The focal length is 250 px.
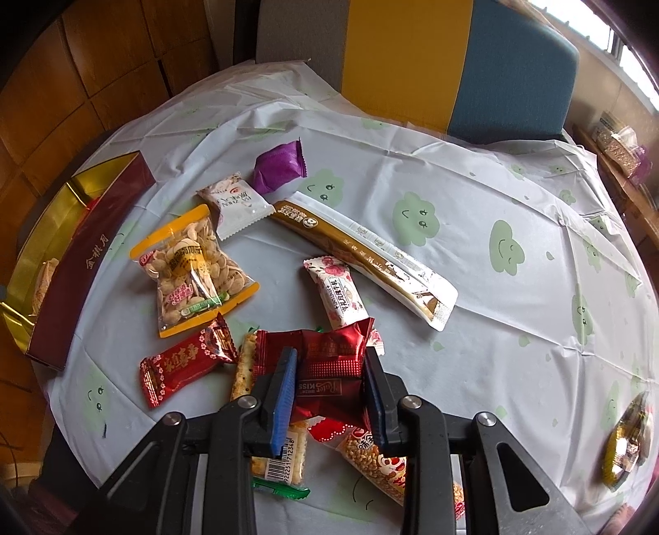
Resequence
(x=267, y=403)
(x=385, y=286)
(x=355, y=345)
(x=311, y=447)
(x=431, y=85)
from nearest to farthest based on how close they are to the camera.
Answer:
1. (x=267, y=403)
2. (x=355, y=345)
3. (x=311, y=447)
4. (x=385, y=286)
5. (x=431, y=85)

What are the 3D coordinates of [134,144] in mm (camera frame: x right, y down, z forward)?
(-396, -295, 342)

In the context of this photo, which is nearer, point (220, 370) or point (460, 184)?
point (220, 370)

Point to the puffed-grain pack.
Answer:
[371,448]

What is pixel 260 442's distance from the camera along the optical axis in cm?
6.2

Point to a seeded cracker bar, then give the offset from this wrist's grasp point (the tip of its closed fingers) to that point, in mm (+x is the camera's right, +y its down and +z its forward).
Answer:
[247, 370], offset (-49, 13, 11)

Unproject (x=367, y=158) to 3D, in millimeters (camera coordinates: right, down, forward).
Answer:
(44, -143, 253)

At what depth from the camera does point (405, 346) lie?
6.48 inches

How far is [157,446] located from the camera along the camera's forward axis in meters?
0.051

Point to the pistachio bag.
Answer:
[193, 267]

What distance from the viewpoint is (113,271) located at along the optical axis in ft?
0.645

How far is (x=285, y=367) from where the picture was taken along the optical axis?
9.9 centimetres

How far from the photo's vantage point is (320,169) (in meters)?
0.245

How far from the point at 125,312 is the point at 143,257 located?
0.057 meters

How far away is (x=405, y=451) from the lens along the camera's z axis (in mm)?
63

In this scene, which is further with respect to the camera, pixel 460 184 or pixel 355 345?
pixel 460 184

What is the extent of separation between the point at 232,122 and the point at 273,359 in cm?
33.9

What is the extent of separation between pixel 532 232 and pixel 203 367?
1.109ft

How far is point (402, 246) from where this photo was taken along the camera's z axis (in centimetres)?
20.2

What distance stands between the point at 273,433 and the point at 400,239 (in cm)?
18.0

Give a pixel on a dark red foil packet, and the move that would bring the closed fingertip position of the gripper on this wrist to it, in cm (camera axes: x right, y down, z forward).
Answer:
[325,358], offset (-0.2, -0.5, -2.0)
